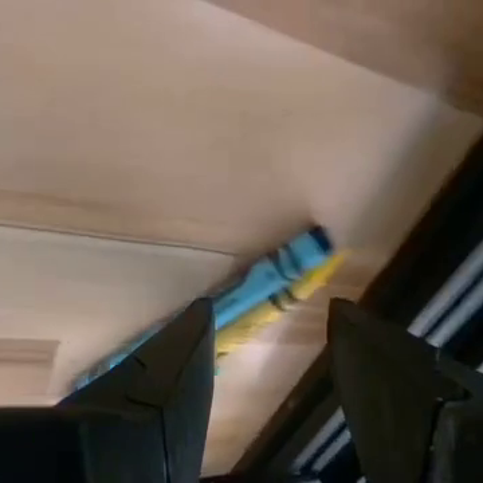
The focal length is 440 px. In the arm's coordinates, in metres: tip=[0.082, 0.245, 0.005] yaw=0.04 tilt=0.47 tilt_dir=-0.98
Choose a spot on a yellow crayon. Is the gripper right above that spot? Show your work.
Yellow crayon: at (262, 317)
Going straight down, the gripper lands at: (267, 288)
Error right in the picture ≈ -0.002 m
Error up in the picture ≈ -0.010 m
Picture right, in the arm's axes = (cos(yaw), sin(yaw)) = (cos(0.04), sin(0.04)) = (0.999, 0.040)
Picture up, in the arm's axes = (-sin(yaw), cos(yaw)) = (-0.040, 0.999)
Move = error right × picture right + error up × picture up = -0.002 × (0.999, 0.040) + (-0.010) × (-0.040, 0.999) = (-0.002, -0.010) m
Target = tip + move = (0.082, 0.245) + (-0.002, -0.010) = (0.080, 0.235) m
Distance to move = √((-0.002)² + (-0.010)²) = 0.010 m
Lined up (within 0.02 m)? 0.010 < 0.02, so yes
